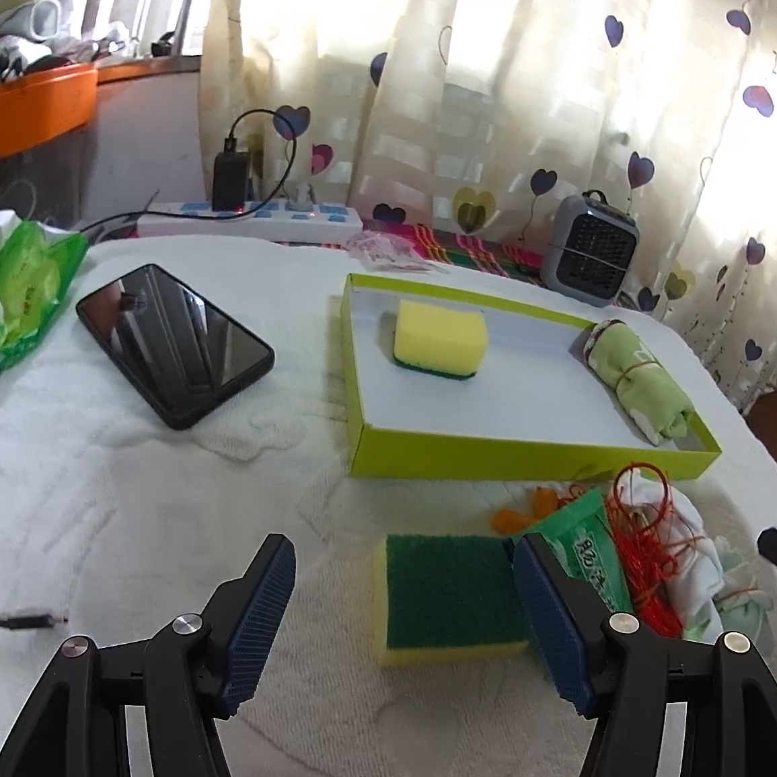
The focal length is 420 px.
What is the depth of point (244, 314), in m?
0.267
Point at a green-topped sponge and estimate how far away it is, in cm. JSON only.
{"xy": [446, 603], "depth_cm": 14.0}
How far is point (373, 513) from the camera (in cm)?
19.1
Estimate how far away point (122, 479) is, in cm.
16.3
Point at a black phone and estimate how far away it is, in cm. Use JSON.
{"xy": [181, 350], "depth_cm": 21.5}
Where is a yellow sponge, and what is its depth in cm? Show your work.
Pixel: (442, 341)
Edge pixels: (395, 333), (486, 348)
Apparent size = sqrt((486 - 395)^2 + (348 - 333)^2) = 92 px
Actual size ≈ 5.8 cm
Depth = focal length * actual size / apparent size = 420 * 5.8 / 92 = 26.5 cm
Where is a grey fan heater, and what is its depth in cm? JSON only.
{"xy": [592, 244], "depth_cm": 42.9}
